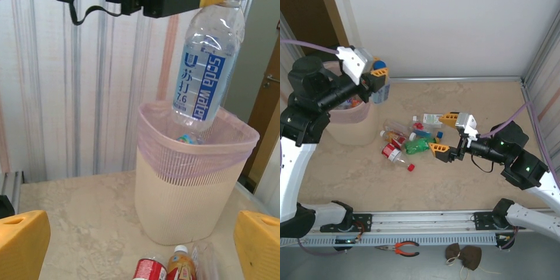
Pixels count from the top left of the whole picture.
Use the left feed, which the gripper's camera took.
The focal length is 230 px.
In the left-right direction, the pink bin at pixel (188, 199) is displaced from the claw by 10.1 centimeters right.
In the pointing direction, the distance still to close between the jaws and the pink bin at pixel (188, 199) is 32.0 centimeters.
